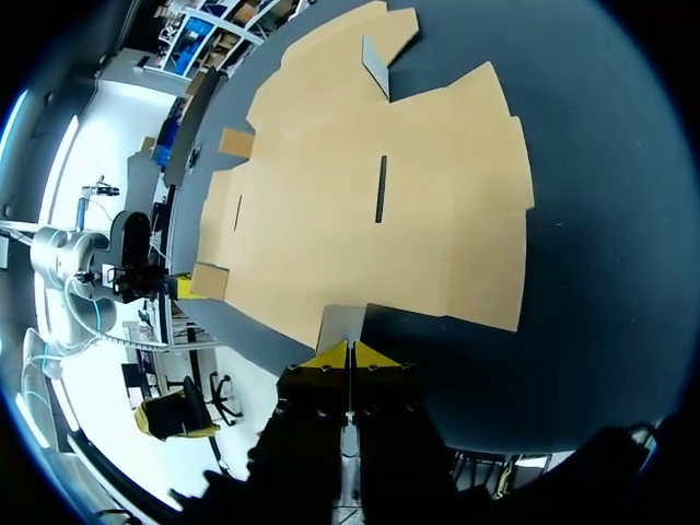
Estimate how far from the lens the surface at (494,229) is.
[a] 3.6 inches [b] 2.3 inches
a
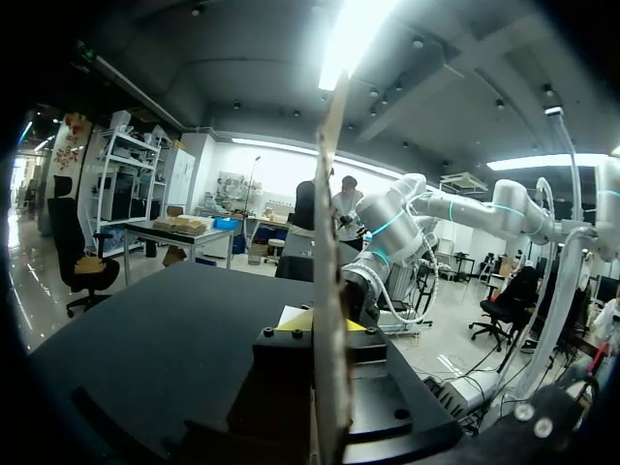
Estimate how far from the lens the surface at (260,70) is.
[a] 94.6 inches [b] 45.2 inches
a
